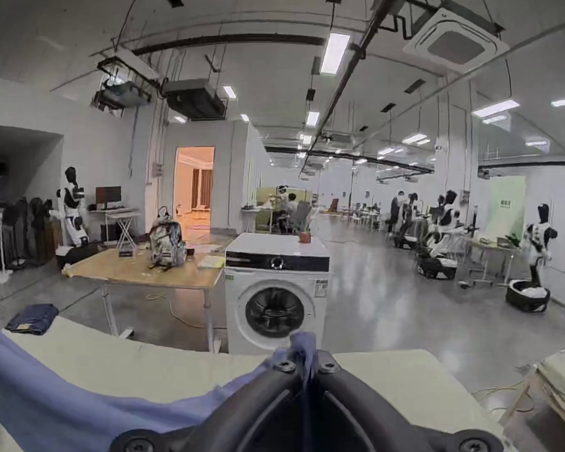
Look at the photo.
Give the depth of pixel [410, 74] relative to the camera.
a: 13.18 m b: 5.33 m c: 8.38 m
b
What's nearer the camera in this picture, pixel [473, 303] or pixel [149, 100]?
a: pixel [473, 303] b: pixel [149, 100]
a
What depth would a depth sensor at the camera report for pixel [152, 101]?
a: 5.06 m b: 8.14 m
a
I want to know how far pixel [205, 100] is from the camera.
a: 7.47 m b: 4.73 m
b
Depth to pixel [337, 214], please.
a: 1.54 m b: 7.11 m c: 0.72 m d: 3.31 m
b
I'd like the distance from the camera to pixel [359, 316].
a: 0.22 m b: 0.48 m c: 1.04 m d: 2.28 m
d
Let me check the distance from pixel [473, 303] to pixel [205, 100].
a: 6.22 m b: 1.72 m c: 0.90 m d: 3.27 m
a
